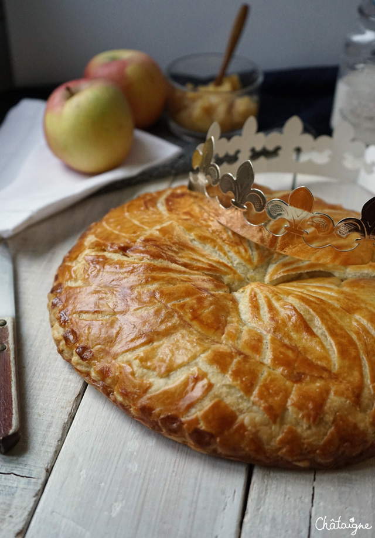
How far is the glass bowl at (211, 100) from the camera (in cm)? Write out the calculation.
Endpoints: (166, 78), (262, 78)
True size ~ 8.6 cm
Size in pixels = 262 - 166 = 96 px
Focal length ~ 910 px
Depth = focal length * true size / size in pixels = 910 * 8.6 / 96 = 81.5 cm
